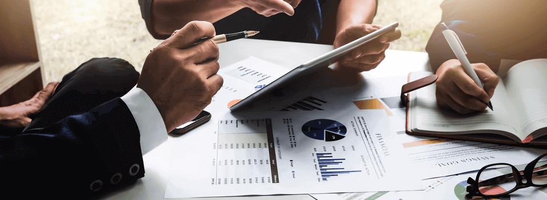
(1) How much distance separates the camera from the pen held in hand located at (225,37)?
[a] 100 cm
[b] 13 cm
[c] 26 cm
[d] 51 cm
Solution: d
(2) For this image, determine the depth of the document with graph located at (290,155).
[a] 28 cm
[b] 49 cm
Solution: b
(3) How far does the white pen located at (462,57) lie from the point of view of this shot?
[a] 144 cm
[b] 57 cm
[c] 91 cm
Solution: b
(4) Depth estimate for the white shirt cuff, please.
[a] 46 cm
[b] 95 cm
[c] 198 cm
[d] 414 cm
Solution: a
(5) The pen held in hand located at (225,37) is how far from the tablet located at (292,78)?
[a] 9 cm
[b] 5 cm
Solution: a
